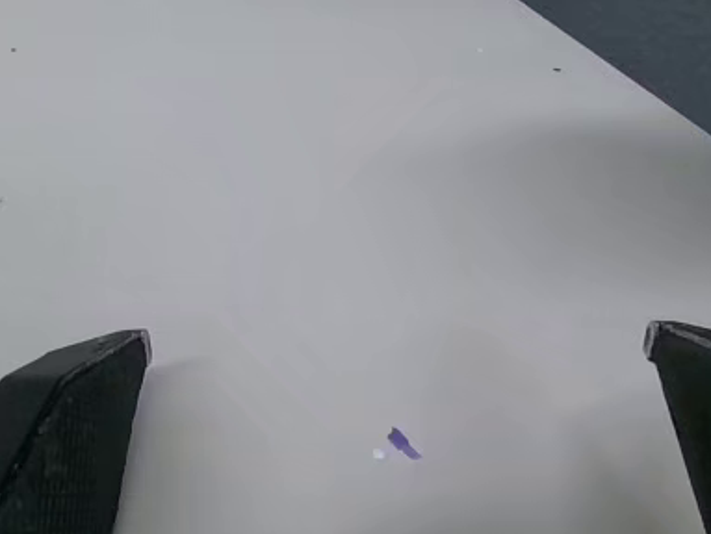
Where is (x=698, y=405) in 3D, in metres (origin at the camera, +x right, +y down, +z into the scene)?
(0.042, 0.017, 0.090)

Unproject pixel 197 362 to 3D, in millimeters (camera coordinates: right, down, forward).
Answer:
(-25, 16, 117)

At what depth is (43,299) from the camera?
0.119m

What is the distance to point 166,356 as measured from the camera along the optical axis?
115 millimetres

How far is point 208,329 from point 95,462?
4.7 centimetres

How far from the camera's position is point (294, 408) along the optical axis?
0.374 feet

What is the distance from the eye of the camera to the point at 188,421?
0.107 metres

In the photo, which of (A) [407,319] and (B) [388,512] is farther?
(A) [407,319]

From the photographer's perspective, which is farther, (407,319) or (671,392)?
(407,319)

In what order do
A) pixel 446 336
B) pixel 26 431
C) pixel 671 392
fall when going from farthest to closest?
pixel 446 336 > pixel 671 392 > pixel 26 431

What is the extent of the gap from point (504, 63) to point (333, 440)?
0.676ft

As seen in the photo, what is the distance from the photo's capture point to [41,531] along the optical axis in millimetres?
65

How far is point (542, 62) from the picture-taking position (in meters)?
0.295

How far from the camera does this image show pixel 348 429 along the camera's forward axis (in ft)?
0.373

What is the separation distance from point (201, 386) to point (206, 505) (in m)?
0.021

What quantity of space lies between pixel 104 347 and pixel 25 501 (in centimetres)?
2.6

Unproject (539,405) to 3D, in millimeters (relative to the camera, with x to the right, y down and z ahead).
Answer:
(32, 24, 127)

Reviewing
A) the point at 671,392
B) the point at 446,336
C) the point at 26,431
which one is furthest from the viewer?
the point at 446,336

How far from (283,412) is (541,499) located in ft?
0.136

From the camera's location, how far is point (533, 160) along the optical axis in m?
0.211

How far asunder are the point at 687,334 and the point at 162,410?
73mm

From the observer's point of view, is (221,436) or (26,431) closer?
(26,431)

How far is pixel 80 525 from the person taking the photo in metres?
0.073
